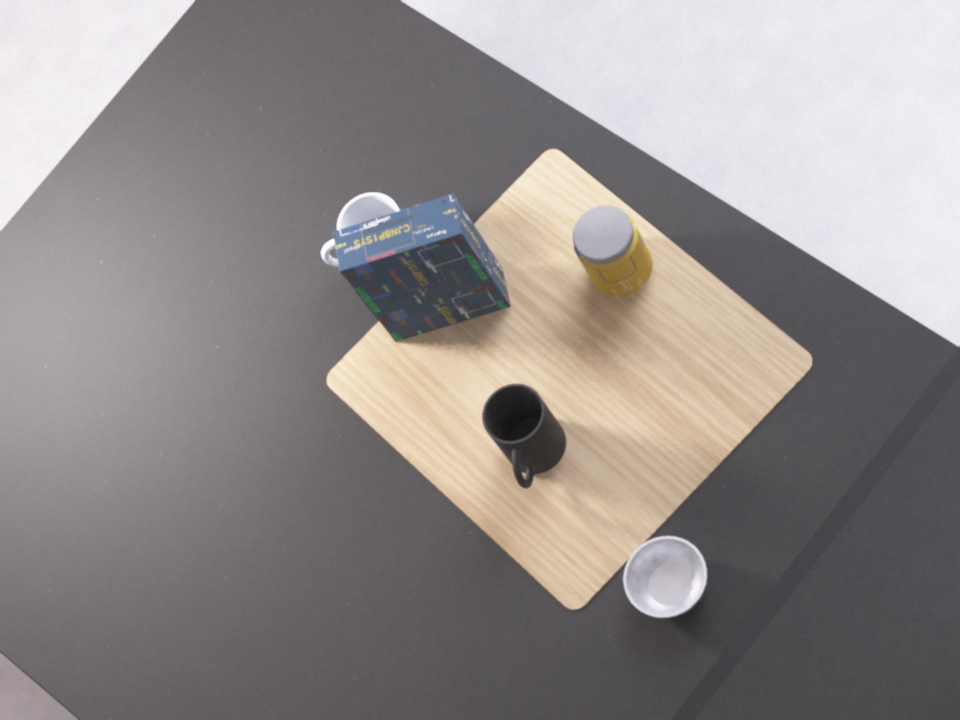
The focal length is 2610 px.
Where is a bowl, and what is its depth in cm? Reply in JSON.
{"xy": [665, 577], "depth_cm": 314.9}
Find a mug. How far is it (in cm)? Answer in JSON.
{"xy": [524, 431], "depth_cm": 327.4}
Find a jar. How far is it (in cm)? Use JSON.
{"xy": [612, 251], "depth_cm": 321.5}
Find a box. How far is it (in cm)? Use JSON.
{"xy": [422, 268], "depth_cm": 321.4}
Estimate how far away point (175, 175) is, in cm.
357.7
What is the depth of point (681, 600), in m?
3.13
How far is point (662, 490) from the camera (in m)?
3.19
